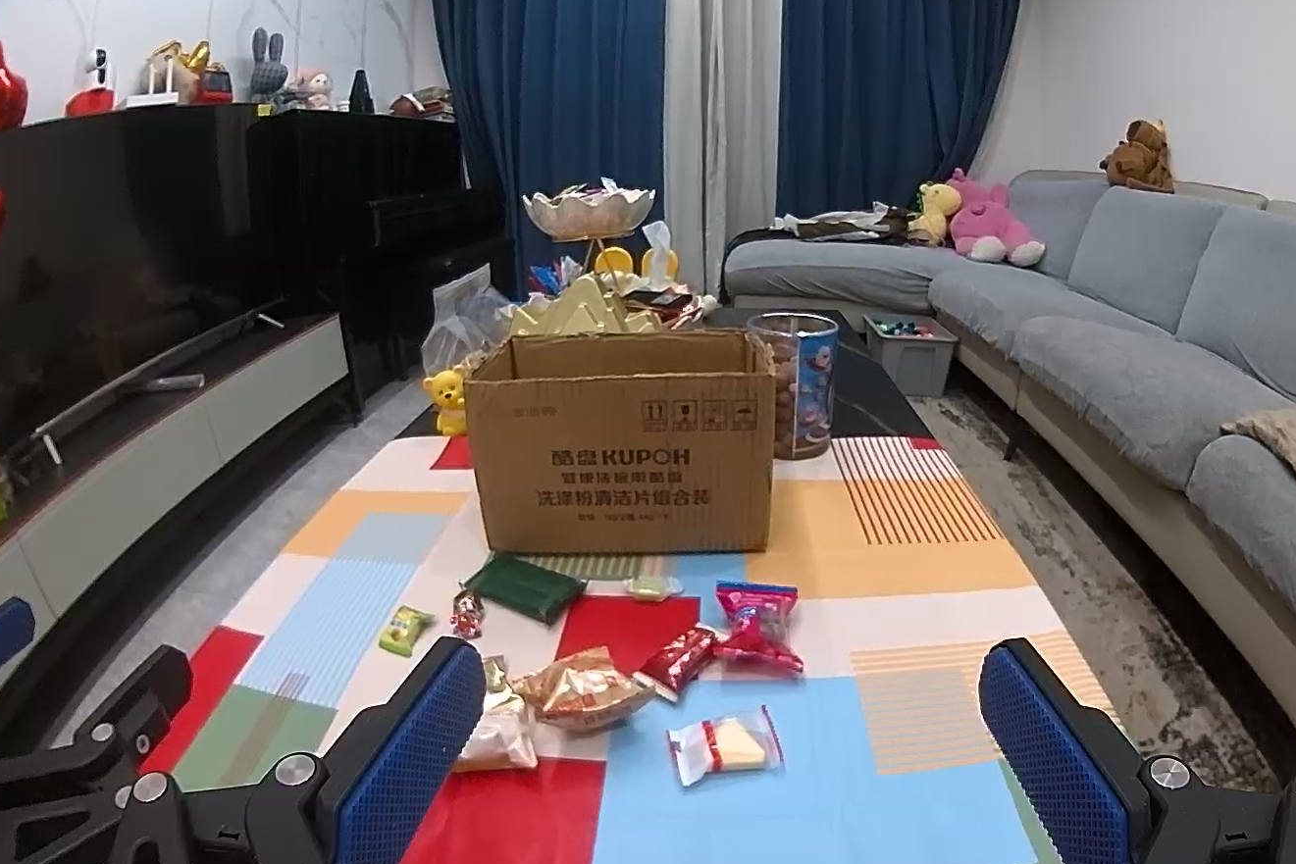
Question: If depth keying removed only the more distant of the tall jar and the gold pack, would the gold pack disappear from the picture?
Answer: No.

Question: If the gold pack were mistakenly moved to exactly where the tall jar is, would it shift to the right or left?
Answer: Right.

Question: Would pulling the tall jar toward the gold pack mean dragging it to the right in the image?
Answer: No.

